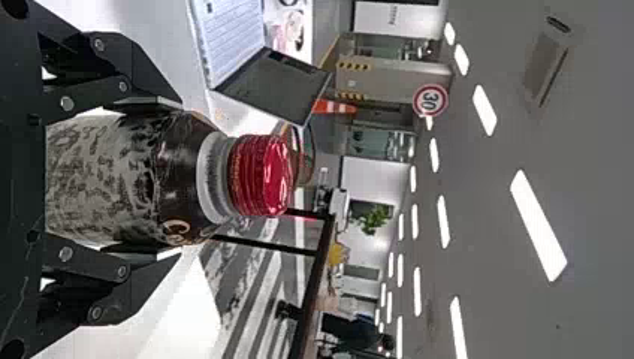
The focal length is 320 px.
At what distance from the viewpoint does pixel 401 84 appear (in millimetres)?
6332

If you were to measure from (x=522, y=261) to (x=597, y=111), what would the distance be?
1524 millimetres

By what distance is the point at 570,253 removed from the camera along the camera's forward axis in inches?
99.93

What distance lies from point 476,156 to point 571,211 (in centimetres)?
212.5

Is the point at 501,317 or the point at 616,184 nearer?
the point at 616,184

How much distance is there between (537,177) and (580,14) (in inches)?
56.09

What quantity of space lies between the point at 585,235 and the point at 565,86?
4.329 feet

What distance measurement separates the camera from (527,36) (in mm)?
3521

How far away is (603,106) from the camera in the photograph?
2.360m

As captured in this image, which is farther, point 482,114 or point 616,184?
point 482,114

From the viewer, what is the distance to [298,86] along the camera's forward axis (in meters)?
0.863

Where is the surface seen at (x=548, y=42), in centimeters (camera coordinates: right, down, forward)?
(221.5, -130.2, 308.3)

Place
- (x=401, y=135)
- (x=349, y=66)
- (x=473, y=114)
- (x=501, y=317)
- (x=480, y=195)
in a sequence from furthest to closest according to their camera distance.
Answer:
(x=401, y=135)
(x=349, y=66)
(x=473, y=114)
(x=480, y=195)
(x=501, y=317)

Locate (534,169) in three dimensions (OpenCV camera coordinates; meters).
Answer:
(2.129, -0.079, 3.153)

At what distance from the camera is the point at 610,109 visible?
2285 mm

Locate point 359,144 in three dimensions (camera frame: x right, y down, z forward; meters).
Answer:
(1.132, -0.905, 8.760)

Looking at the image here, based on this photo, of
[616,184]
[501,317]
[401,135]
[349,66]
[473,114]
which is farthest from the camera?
[401,135]

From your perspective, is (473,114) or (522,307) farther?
(473,114)

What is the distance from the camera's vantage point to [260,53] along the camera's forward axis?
927 millimetres

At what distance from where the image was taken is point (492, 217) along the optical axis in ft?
12.730

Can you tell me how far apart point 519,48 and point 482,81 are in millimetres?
1003

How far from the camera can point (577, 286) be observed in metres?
2.421

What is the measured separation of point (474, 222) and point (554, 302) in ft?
5.841
